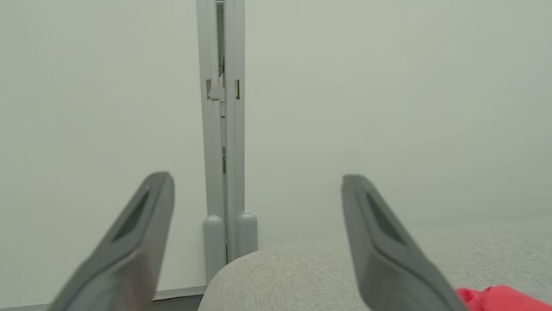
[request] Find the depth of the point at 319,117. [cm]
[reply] 80.0 cm
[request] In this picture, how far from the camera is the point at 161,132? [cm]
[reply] 74.4 cm
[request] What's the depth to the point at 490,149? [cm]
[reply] 90.3 cm
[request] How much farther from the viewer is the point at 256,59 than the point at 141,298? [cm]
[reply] 65.8 cm
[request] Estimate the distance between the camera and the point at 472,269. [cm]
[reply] 43.6 cm
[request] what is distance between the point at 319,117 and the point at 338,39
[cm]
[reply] 14.5 cm
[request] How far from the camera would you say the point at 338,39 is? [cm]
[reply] 76.3 cm
